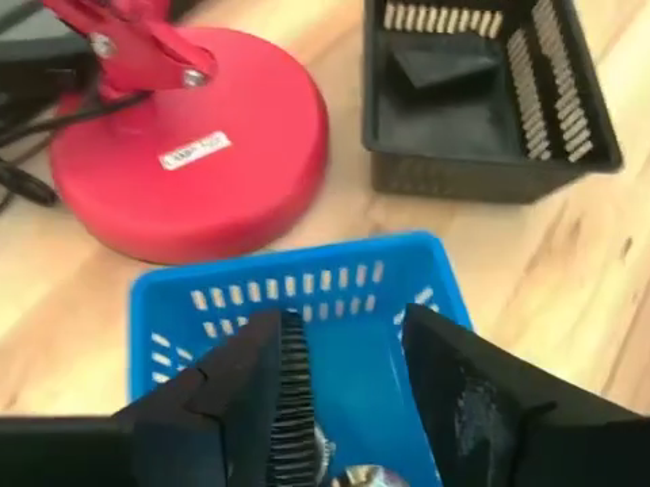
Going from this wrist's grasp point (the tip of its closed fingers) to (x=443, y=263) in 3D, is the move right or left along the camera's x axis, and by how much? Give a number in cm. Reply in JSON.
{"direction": "right", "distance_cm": 3.7}

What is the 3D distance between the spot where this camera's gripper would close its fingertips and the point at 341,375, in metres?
0.09

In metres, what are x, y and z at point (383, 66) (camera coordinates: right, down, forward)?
(0.037, -0.111, 0.277)

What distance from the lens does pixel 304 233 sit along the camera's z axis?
22.7 centimetres

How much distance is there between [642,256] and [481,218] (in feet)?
0.28

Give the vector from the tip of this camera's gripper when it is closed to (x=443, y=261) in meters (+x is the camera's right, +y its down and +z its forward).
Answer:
(0.037, -0.014, 0.049)

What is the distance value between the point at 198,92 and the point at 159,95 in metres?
0.02

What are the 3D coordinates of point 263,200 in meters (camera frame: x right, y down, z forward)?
(-0.029, -0.020, 0.204)

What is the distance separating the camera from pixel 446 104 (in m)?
0.27

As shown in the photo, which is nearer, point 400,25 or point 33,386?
point 33,386

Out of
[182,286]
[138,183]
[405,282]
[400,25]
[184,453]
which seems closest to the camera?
[184,453]

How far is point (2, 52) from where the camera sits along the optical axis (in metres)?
0.20

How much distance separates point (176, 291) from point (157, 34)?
4.09 inches

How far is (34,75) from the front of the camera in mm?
206

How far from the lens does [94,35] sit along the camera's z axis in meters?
0.17

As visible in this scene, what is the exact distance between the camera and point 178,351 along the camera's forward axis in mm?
164

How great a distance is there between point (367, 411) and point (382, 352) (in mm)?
27

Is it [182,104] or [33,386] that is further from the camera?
[182,104]

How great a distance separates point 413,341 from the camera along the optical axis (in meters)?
0.10

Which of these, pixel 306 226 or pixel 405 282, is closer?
pixel 405 282

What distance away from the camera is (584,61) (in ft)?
0.72

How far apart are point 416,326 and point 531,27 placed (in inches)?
9.65

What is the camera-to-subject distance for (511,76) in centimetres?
27.6

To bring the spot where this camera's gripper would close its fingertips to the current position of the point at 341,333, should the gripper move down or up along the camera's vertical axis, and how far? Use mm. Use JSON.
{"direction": "down", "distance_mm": 21}

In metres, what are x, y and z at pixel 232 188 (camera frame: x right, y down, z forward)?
(-0.044, -0.026, 0.205)

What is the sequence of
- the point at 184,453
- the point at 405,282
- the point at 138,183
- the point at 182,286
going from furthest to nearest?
the point at 138,183 > the point at 405,282 > the point at 182,286 > the point at 184,453

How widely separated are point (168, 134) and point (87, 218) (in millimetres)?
56
